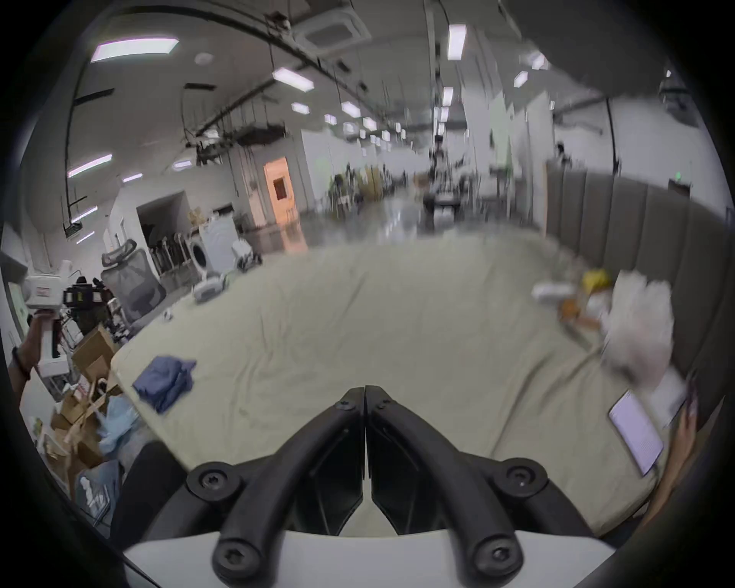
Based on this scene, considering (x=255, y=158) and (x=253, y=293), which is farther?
(x=255, y=158)

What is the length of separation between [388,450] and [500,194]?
5.010 metres

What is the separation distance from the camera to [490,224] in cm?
297.3

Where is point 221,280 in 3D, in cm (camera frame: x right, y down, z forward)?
(-73.6, -7.1, 93.3)

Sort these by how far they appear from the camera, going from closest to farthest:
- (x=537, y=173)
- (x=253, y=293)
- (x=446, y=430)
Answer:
(x=446, y=430), (x=253, y=293), (x=537, y=173)

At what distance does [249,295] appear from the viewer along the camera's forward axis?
81.8cm

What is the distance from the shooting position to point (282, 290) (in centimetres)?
79.8

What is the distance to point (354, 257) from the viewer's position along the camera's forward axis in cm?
97.8

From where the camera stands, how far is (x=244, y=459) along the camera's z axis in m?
0.252

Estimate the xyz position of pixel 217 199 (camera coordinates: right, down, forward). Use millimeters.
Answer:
(-5169, -3281, 5874)

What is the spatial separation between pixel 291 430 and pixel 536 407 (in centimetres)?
40.6

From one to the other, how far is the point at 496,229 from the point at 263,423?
3.389 m

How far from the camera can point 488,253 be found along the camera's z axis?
776 millimetres

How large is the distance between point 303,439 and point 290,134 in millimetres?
8318

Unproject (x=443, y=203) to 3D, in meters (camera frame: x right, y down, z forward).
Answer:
(1.370, -1.639, 3.552)

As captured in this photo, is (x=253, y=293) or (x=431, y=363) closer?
(x=431, y=363)

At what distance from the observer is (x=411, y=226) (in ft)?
11.665

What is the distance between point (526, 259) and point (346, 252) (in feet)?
2.665

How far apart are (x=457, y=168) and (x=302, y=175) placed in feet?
16.907

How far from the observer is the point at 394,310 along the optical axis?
22.24 inches

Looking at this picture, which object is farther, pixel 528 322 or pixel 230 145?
pixel 230 145

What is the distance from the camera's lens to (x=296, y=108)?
5.399 meters

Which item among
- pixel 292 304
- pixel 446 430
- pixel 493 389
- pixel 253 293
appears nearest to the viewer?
pixel 446 430
